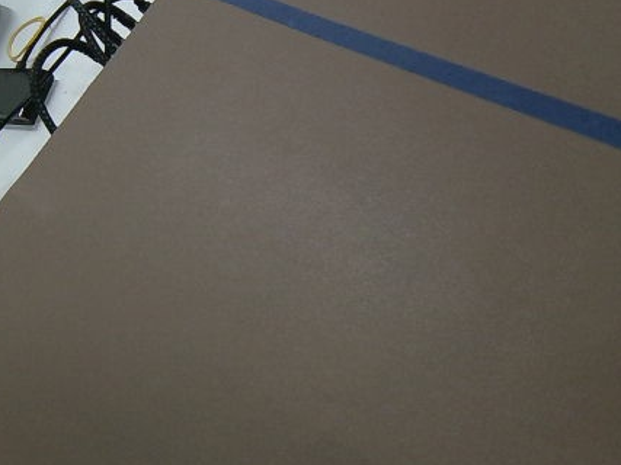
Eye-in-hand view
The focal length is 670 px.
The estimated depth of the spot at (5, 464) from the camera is 0.265 m.
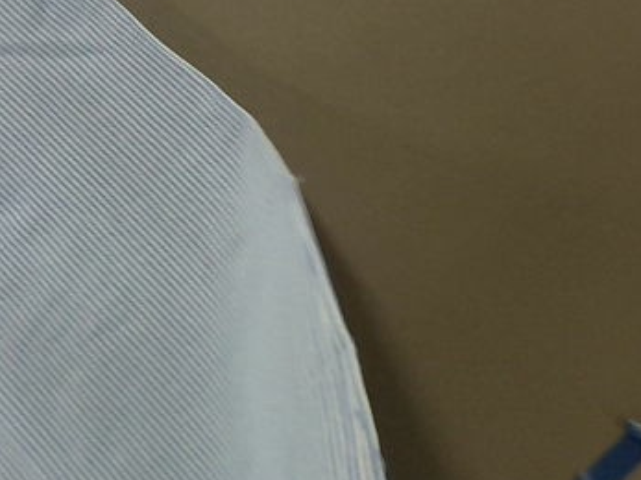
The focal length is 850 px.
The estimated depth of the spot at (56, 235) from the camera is 0.303 m.
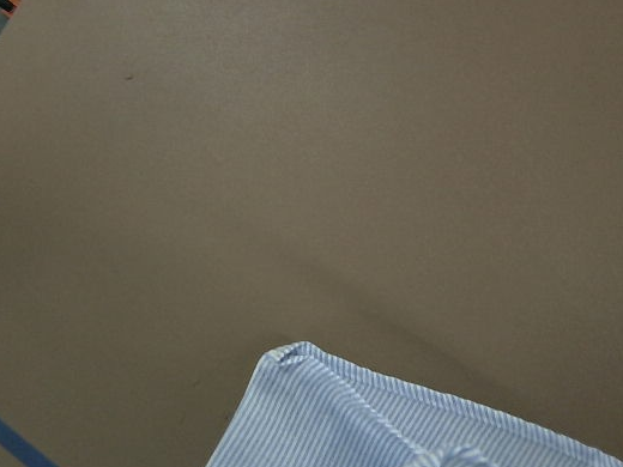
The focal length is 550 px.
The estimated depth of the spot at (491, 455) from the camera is 0.226 m.
